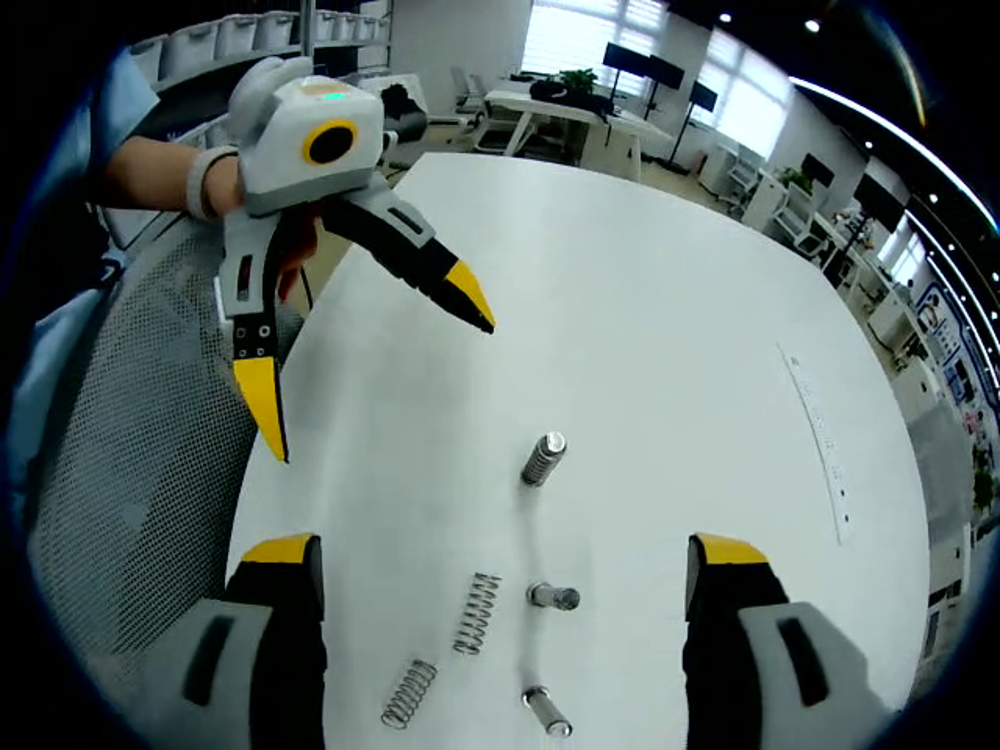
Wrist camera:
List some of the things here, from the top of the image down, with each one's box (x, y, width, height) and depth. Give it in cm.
1. white desk: [486, 89, 187, 92], 142.8 cm
2. white desk: [228, 153, 700, 597], 20.6 cm
3. metal spring: [453, 572, 49, 83], 16.4 cm

